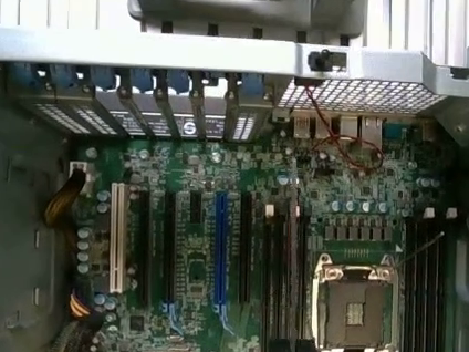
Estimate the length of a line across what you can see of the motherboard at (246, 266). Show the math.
True size: about 28.1 cm
Edge pixels: (75, 279), (408, 255)
Apparent size = sqrt((408 - 75)^2 + (279 - 255)^2) = 334 px
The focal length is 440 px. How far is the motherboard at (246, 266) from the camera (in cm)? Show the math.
Distance = focal length * true size / apparent size = 440 * 28.1 / 334 = 37.0 cm
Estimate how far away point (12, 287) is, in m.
0.26
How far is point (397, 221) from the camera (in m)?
0.38
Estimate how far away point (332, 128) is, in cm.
36.1
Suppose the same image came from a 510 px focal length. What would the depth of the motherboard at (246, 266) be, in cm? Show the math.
Distance = focal length * true size / apparent size = 510 * 28.1 / 334 = 42.9 cm
